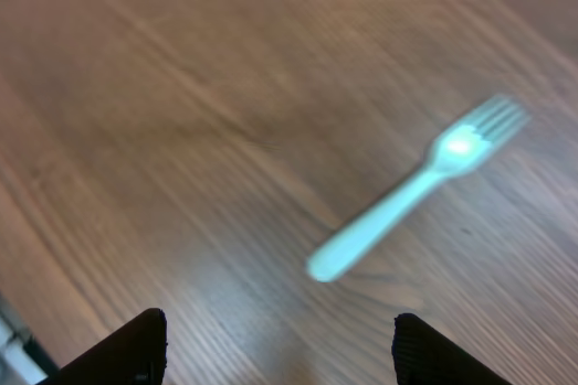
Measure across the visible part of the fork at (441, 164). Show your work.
Real span ≈ 16.7 cm
Endpoints: (310, 274), (516, 103)
Apparent span = √((516 - 310)² + (274 - 103)²) = 268 px
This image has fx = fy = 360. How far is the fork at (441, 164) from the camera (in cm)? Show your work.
Depth = focal length × real span / apparent span = 360 × 16.7 / 268 = 22.4 cm
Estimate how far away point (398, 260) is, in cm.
23.6
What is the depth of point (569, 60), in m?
0.207
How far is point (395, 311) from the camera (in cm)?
23.8
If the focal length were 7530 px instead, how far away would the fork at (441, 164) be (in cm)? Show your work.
Depth = focal length × real span / apparent span = 7530 × 16.7 / 268 = 469.2 cm
